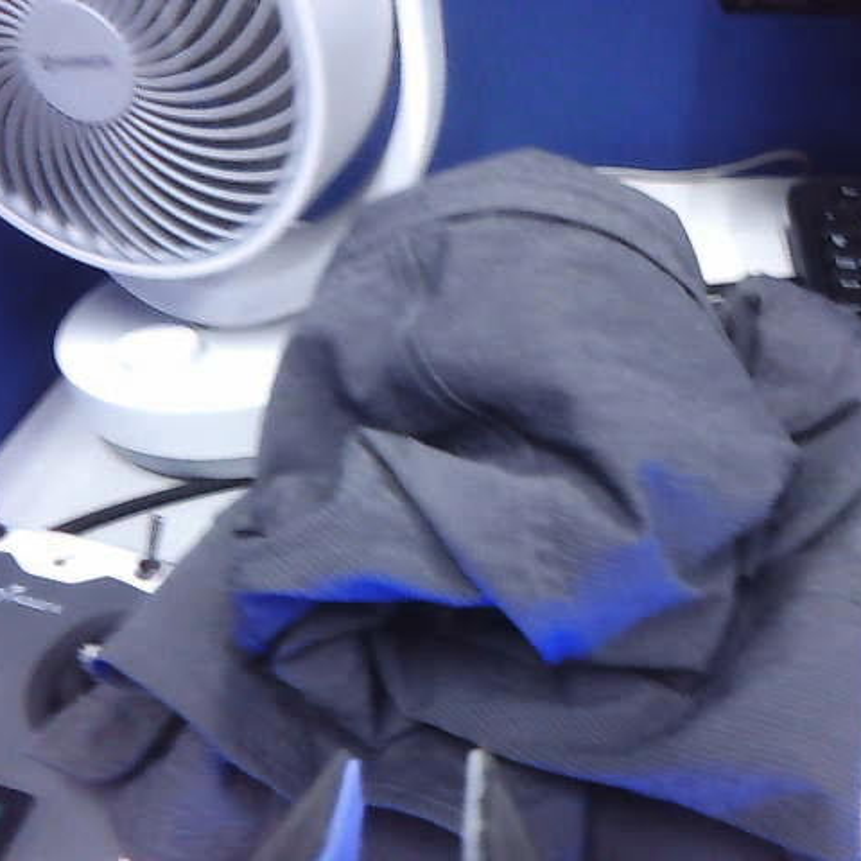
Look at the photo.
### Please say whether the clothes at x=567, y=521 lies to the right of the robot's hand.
yes

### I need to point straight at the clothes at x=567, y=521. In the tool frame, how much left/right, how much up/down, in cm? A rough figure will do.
right by 3 cm, down by 3 cm

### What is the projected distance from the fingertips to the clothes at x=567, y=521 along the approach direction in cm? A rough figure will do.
roughly 10 cm

